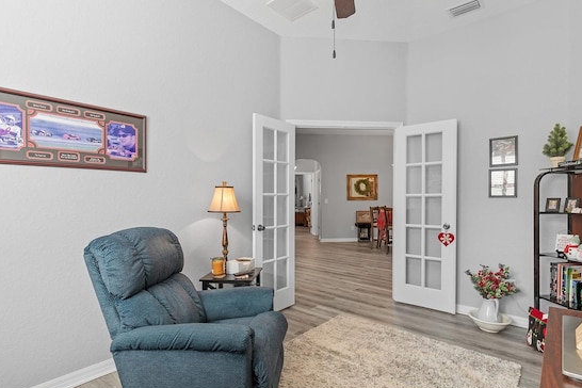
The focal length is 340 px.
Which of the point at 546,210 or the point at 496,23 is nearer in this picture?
the point at 546,210

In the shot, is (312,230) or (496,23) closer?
(496,23)

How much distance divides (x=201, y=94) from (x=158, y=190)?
3.09 feet

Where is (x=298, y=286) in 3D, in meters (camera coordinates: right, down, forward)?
(0.11, 1.24, 4.54)

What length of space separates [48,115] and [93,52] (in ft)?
1.74

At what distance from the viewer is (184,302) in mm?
1940

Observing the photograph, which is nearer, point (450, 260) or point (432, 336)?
point (432, 336)

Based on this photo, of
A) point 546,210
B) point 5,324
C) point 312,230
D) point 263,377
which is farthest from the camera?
point 312,230

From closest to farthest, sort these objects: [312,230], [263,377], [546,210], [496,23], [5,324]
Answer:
[263,377] → [5,324] → [546,210] → [496,23] → [312,230]

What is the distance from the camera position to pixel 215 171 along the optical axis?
125 inches

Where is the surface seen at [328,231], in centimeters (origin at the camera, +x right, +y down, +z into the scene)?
(103, 102, 910)

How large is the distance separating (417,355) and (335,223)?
21.8 ft

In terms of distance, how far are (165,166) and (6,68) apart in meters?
1.09

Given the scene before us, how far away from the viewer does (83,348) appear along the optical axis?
2.29 metres

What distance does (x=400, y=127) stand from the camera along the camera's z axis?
3814 mm

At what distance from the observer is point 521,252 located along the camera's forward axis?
308 cm

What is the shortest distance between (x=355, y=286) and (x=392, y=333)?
1642mm

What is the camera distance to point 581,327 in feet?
4.21

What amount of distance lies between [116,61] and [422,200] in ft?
10.1

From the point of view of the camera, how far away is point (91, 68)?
7.68 feet

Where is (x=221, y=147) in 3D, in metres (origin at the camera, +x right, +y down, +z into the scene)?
(-0.65, -0.43, 3.21)

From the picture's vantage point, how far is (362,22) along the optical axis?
136 inches

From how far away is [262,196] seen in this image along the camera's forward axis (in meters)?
3.40
